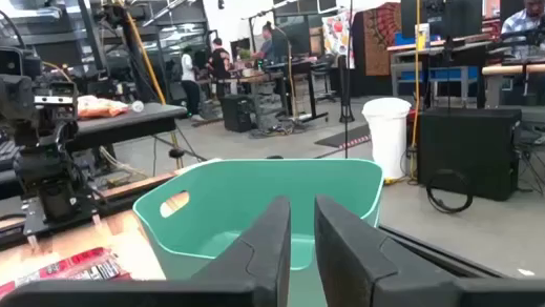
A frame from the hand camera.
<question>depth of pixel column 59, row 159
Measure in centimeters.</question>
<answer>approximately 62.1 cm</answer>
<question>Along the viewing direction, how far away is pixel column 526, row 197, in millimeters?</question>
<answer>approximately 2117 mm</answer>
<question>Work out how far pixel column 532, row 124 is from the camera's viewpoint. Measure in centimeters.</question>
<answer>approximately 209.4 cm</answer>
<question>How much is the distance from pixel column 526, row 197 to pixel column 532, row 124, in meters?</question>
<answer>approximately 0.456 m</answer>
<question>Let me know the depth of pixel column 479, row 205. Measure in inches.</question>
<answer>approximately 82.4 in</answer>
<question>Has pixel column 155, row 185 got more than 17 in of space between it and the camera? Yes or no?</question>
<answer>yes</answer>
